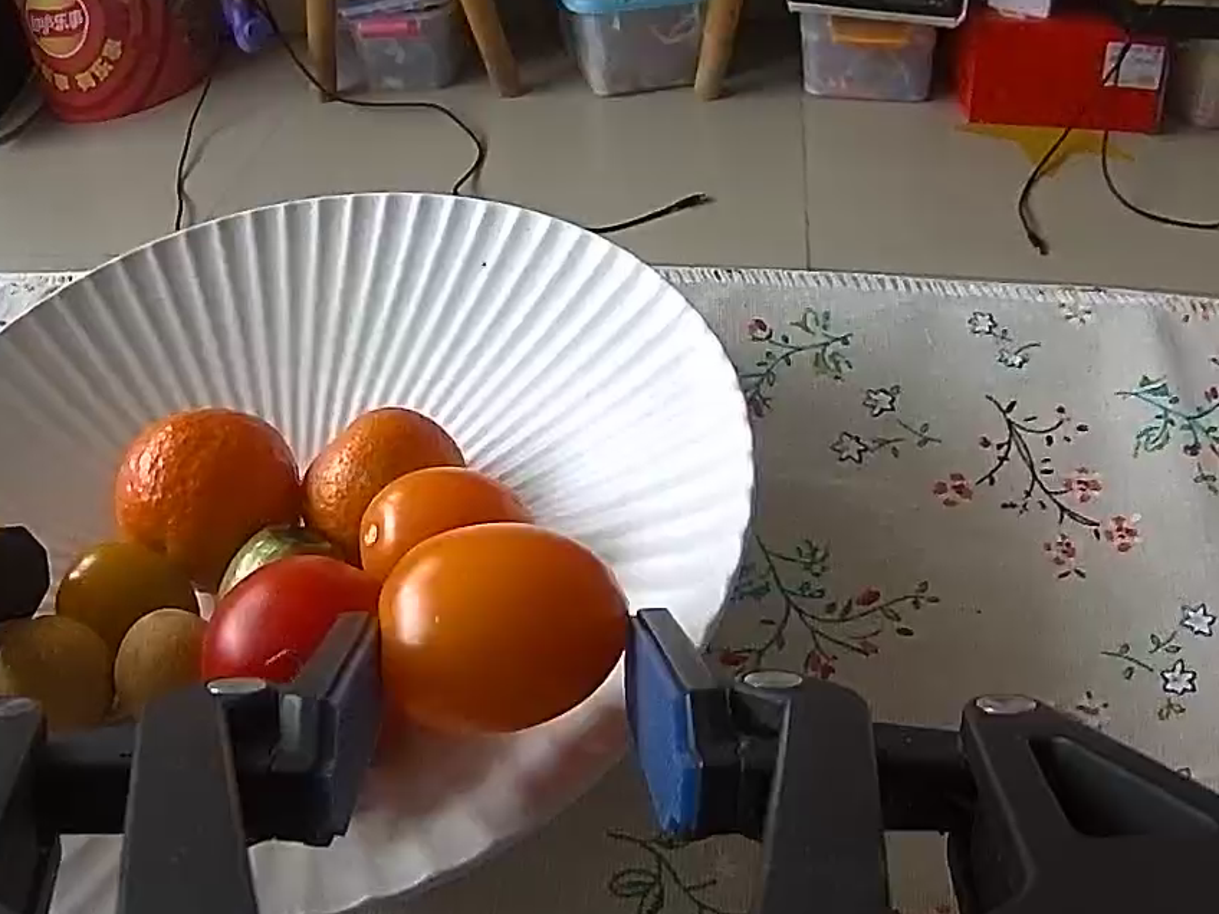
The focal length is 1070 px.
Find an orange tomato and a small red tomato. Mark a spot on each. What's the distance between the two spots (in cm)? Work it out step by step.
Orange tomato: at (506, 621), depth: about 13.7 cm
Small red tomato: at (266, 628), depth: about 17.1 cm
Offset in the image plane: about 4.1 cm
Depth offset = 17.1 - 13.7 = 3.4 cm
Straight-line distance = sqrt(offset in the image plane^2 + depth offset^2) = sqrt(4.1^2 + 3.4^2) = 5.3 cm
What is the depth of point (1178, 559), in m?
0.217
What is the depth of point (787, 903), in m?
0.060
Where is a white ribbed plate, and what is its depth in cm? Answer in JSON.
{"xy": [562, 362], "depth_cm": 25.1}
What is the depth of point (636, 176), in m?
1.012
